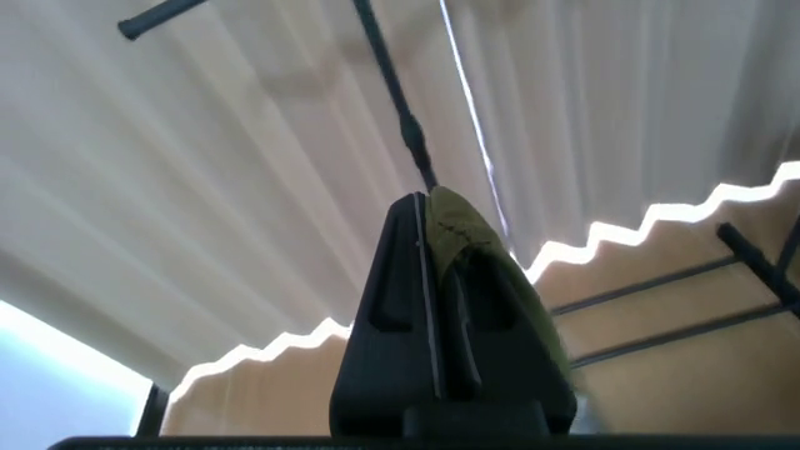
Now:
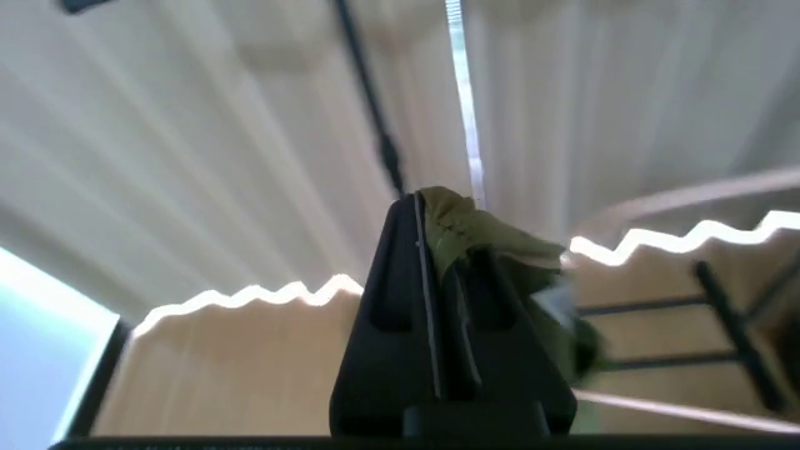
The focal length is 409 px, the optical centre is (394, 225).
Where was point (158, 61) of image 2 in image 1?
[186, 106]
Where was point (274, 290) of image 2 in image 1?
[307, 333]
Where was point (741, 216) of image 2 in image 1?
[754, 173]
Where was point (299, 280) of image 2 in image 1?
[331, 315]
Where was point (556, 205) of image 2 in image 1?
[569, 190]
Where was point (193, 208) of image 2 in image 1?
[222, 250]
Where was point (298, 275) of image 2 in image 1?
[330, 309]
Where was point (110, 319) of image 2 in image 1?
[144, 385]
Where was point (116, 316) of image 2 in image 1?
[150, 383]
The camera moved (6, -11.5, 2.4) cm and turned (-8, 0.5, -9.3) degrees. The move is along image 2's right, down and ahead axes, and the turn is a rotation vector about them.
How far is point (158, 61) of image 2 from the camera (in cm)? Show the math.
Same point in image 1: (186, 106)
Lens distortion: small
With the camera's turn undone = (186, 106) rotated by (8, -0.5, 9.3) degrees = (197, 5)
Parallax in y = 5 - 61 = -56 px
Pixels from centre = 5 - 225 = -220 px
Depth = (focal length · move down - pixels from centre · move ahead) / parallax = (409 · (-11.5) - (-220) · 2.4) / (-56) = (-4703.5 - (-528)) / (-56) = -4175.5 / (-56) = 74.6 cm
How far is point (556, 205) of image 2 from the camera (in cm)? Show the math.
Same point in image 1: (569, 190)
Lens distortion: small
With the camera's turn undone = (569, 190) rotated by (8, -0.5, 9.3) degrees = (576, 161)
Parallax in y = 161 - 205 = -44 px
Pixels from centre = 161 - 225 = -64 px
Depth = (focal length · move down - pixels from centre · move ahead) / parallax = (409 · (-11.5) - (-64) · 2.4) / (-44) = (-4703.5 - (-153.6)) / (-44) = -4549.9 / (-44) = 103.4 cm
